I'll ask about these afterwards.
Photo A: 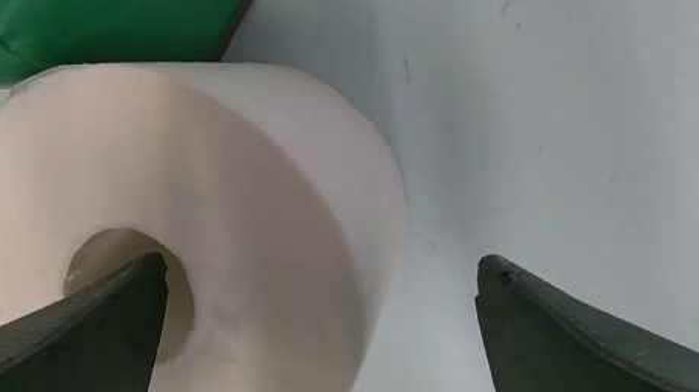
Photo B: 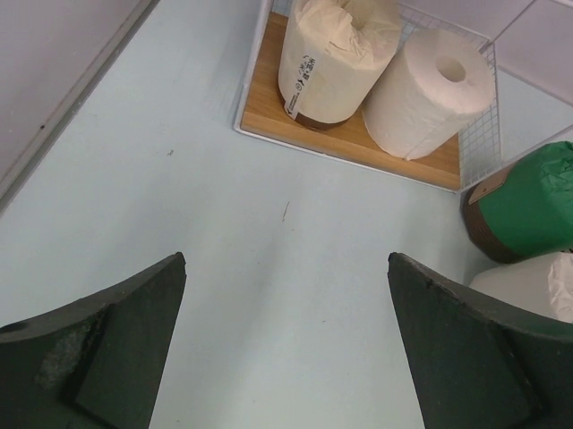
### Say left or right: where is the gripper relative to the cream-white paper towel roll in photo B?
Left.

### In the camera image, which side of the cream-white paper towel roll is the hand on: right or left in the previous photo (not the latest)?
Right.

